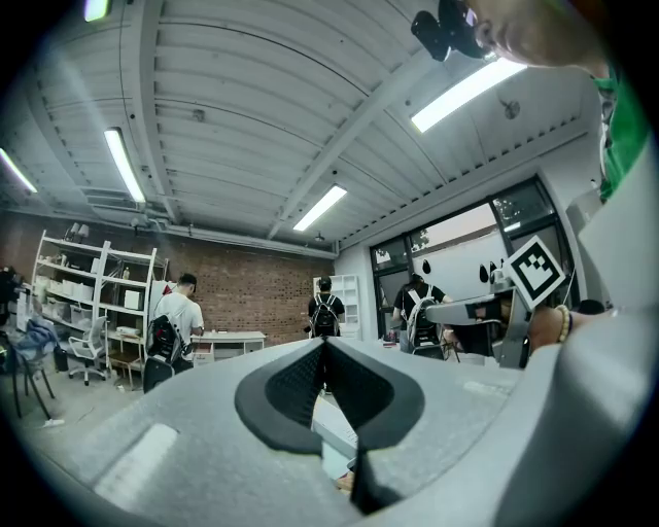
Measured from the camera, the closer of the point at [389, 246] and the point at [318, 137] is the point at [318, 137].
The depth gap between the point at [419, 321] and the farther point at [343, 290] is 2.2 metres.
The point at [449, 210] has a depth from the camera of 2.4 metres.
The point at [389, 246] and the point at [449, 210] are 1.5 metres apart.
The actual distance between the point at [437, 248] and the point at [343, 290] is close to 2.2 metres.
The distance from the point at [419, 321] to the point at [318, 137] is 2.2 metres.
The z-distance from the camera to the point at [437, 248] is 2.7 metres.
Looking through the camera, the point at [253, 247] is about 3.4 metres away.
